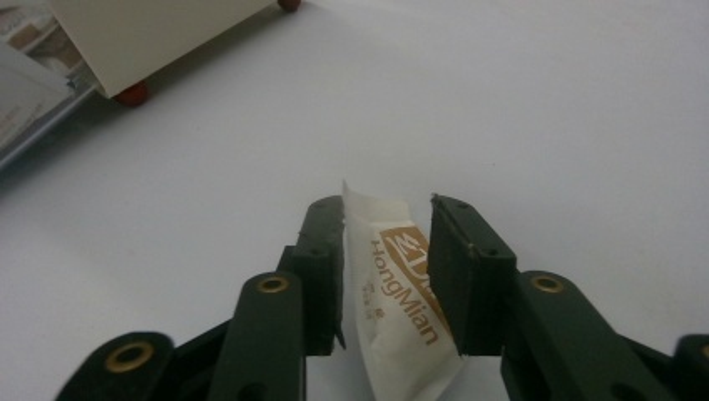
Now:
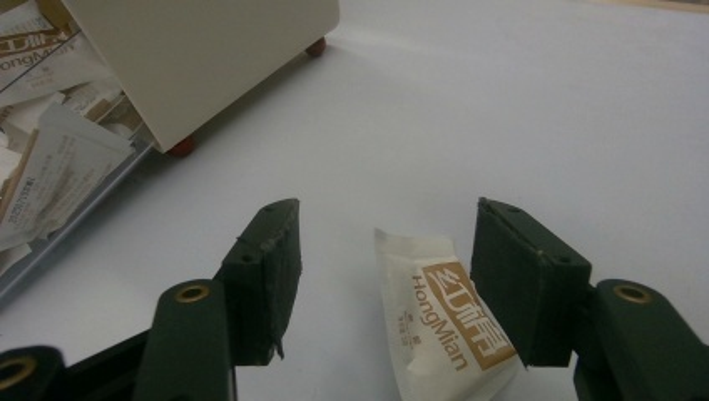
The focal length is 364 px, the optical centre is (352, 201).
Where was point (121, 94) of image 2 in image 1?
[53, 22]
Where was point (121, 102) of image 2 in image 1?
[54, 33]
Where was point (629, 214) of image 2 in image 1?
[601, 191]
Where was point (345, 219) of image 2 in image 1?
[309, 182]
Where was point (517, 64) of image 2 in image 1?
[500, 35]
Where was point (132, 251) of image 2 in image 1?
[68, 205]
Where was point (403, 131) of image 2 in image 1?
[378, 94]
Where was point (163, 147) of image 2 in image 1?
[108, 92]
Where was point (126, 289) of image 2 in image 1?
[57, 246]
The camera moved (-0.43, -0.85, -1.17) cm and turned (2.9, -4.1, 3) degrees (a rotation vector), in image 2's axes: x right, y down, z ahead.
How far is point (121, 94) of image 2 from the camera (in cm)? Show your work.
Same point in image 1: (53, 22)
Lens distortion: small
With the camera's turn undone = (53, 22) rotated by (-2.9, 4.1, -3) degrees = (92, 67)
Shift in x = 92 - 121 = -29 px
Pixels from centre = 92 - 352 = -260 px
Depth = (focal length * move right - pixels from centre * move ahead) / shift = (364 * (-0.43) - (-260) * (-1.17)) / (-29) = (-156.52 - 304.2) / (-29) = -460.72 / (-29) = 15.9 cm
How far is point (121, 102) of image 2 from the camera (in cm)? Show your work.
Same point in image 1: (54, 33)
Lens distortion: small
With the camera's turn undone = (54, 33) rotated by (-2.9, 4.1, -3) degrees = (93, 77)
Shift in x = 93 - 121 = -28 px
Pixels from centre = 93 - 352 = -259 px
Depth = (focal length * move right - pixels from centre * move ahead) / shift = (364 * (-0.43) - (-259) * (-1.17)) / (-28) = (-156.52 - 303.03) / (-28) = -459.55 / (-28) = 16.4 cm
